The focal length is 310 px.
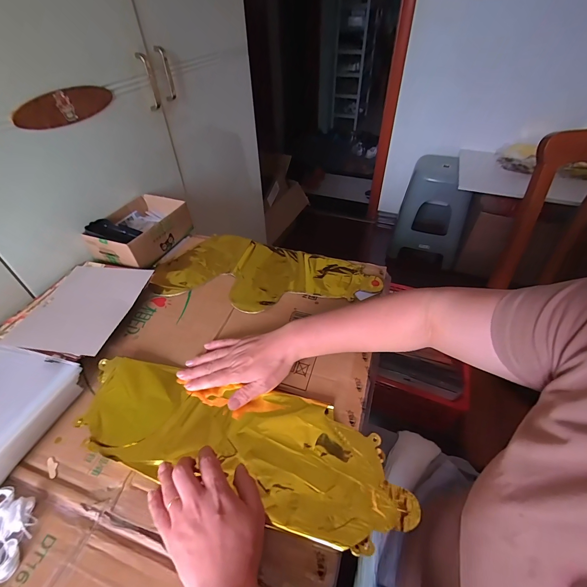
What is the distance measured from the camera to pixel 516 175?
74.44 inches

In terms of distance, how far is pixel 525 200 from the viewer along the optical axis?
2.726ft

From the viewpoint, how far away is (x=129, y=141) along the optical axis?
0.734m

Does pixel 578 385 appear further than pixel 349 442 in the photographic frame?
No

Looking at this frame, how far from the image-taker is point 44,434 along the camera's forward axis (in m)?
0.399

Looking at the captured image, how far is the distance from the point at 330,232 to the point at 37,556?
1.983 meters

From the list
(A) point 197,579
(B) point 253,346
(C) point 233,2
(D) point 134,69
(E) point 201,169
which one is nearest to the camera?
(A) point 197,579

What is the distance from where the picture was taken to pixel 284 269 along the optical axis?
2.060 feet

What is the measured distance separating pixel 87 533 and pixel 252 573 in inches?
7.43

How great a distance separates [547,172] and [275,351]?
80.0 centimetres

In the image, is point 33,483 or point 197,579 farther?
point 33,483

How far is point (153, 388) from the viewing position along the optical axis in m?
0.432

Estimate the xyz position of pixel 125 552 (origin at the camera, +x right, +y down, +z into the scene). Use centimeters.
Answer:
(-17.1, 26.3, 31.2)

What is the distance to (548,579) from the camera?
19.2 cm

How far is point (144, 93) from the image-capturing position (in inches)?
26.77

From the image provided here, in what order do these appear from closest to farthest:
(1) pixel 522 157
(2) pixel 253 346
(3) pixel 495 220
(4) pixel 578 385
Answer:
1. (4) pixel 578 385
2. (2) pixel 253 346
3. (3) pixel 495 220
4. (1) pixel 522 157

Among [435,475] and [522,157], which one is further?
[522,157]

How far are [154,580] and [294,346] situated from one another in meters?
0.275

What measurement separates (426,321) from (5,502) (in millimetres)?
525

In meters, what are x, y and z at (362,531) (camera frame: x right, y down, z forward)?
(0.072, 0.247, 0.319)

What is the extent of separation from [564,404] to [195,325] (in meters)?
0.467

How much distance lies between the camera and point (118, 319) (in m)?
0.506

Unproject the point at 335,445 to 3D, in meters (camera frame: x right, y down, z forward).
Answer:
(0.053, 0.189, 0.382)
